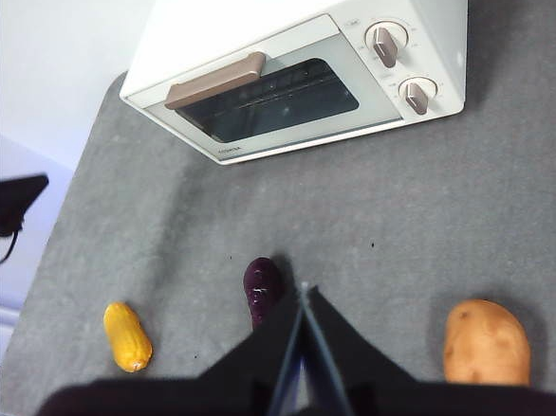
How do I reposition the tool tip sideways and up or down so it's aimed at the potato located at column 486, row 352 (centimetres)? Just the number. Positive means right and down. -> (+13.6, +14.3)
